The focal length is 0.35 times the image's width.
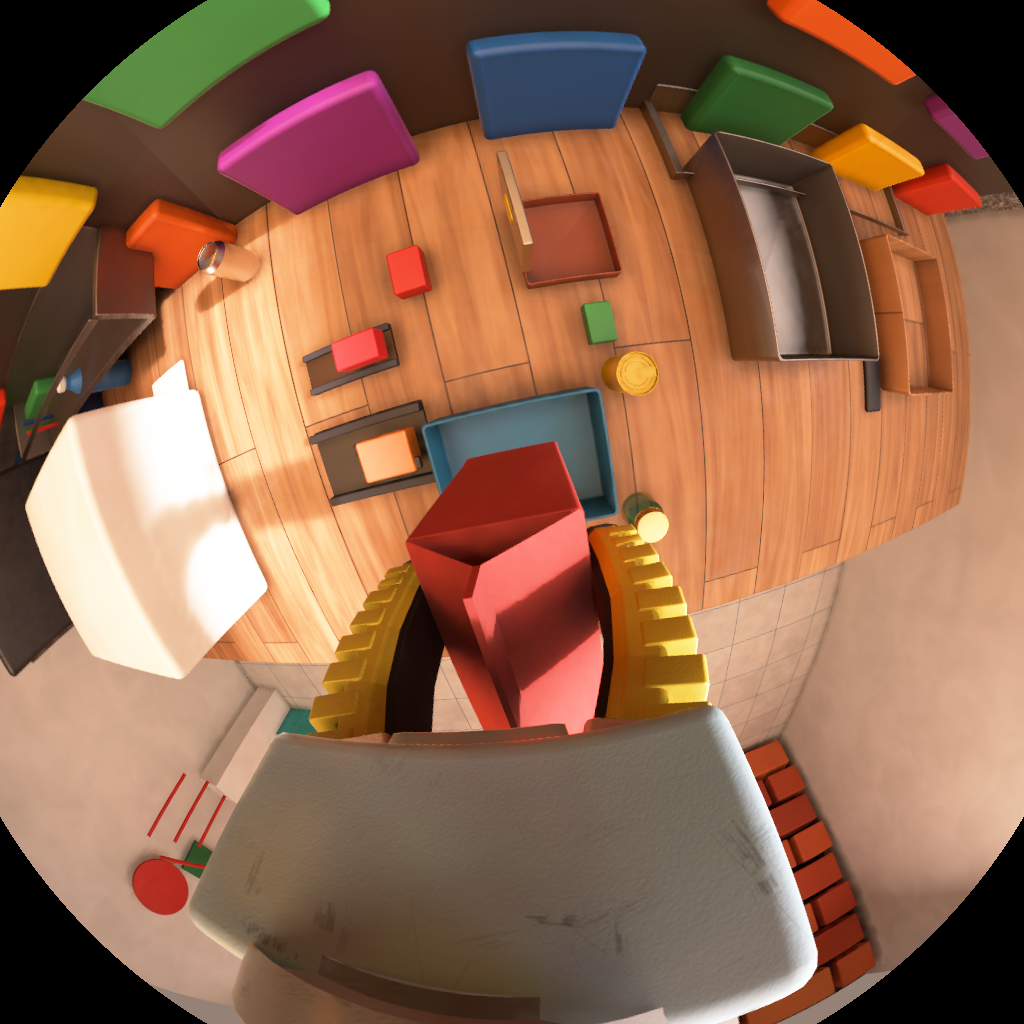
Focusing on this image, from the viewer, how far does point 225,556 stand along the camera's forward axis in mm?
538

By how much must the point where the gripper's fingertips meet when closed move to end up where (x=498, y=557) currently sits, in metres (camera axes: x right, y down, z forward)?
(-0.004, -0.015, -0.050)

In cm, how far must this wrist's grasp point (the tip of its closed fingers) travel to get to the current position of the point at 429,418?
44.5

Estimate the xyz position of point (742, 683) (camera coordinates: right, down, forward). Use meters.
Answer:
(1.674, 1.246, 2.029)

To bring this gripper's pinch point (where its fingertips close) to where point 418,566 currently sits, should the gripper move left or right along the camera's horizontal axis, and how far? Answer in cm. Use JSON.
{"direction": "left", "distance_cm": 3.1}

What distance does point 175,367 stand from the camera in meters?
0.471

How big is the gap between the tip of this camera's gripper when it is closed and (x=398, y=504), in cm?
48.4

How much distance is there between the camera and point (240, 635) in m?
0.727

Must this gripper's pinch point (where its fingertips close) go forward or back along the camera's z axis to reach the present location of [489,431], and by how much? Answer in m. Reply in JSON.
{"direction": "forward", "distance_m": 0.391}

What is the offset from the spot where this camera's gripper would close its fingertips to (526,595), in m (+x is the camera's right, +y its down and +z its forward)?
(0.003, -0.004, -0.042)

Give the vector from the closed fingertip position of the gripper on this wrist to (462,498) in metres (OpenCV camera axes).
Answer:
(-0.020, -0.032, 0.003)

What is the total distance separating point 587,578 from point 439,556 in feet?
0.157

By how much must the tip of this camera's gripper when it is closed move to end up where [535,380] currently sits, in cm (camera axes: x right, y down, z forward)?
(3.4, -22.0, 36.7)

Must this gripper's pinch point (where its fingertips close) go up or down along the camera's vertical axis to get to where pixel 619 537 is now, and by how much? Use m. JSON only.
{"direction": "up", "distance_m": 0.018}

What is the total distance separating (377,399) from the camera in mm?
518

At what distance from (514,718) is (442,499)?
92 millimetres

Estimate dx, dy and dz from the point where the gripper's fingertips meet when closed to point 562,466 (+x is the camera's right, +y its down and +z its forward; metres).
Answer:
(0.022, -0.047, 0.019)

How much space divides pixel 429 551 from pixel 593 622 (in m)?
0.061

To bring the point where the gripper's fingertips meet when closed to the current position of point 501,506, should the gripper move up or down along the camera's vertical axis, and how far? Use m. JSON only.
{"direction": "up", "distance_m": 0.028}

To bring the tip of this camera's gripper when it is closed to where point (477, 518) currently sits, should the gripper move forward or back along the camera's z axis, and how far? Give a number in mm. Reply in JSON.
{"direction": "back", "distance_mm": 22}
